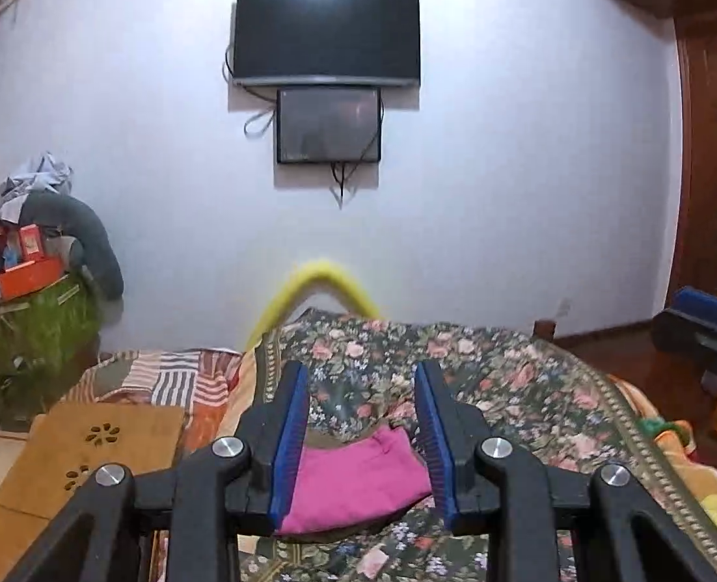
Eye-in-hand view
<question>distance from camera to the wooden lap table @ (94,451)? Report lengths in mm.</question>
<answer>~590 mm</answer>
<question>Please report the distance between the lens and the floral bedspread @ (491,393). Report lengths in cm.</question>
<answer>~74.6 cm</answer>
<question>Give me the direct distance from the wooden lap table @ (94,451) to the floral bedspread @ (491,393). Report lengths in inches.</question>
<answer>~30.8 in</answer>
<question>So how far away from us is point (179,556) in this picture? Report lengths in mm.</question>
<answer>~51 mm</answer>
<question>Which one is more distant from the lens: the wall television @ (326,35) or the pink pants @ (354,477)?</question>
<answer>the wall television</answer>
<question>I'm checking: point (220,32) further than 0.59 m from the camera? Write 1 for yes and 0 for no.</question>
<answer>1</answer>
